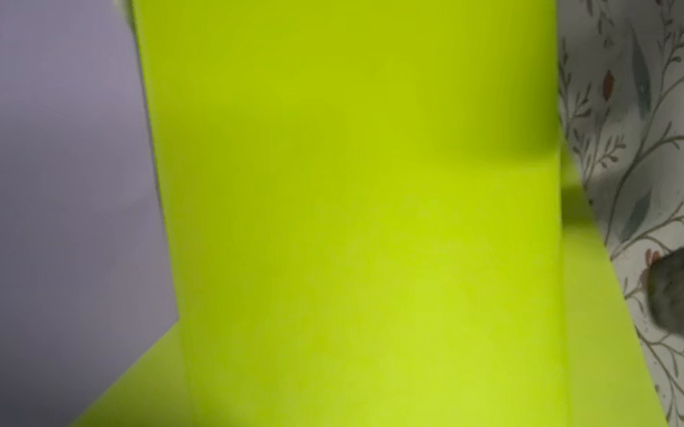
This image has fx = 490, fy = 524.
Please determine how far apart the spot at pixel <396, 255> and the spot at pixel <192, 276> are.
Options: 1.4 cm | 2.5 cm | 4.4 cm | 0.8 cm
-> 4.4 cm
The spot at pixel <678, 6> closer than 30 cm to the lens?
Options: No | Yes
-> Yes
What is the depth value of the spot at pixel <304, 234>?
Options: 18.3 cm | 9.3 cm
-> 9.3 cm
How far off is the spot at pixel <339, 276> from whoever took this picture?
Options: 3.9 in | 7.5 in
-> 3.9 in
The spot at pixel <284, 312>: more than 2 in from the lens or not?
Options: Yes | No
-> Yes
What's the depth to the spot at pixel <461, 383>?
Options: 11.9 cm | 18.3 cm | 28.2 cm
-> 11.9 cm
